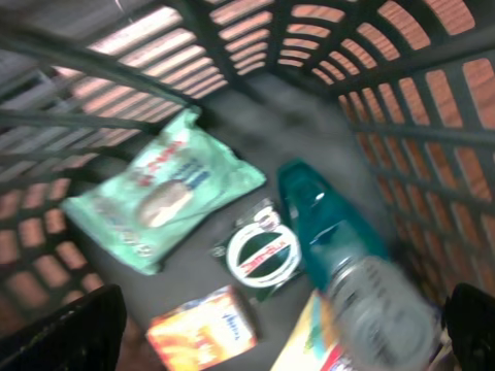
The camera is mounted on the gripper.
If each half of the frame held a separate inventory, which half's inventory, left or right, would contain the bottle at pixel (387, 324)?
Right
Slicing the image top to bottom at a point between the bottle at pixel (387, 324) and the green packet at pixel (185, 176), would the green packet at pixel (185, 176) be in the right or left half?
Left
In standard image coordinates, where y grows downward, which of the bottle at pixel (387, 324) or the green packet at pixel (185, 176) has the larger y value?
The bottle
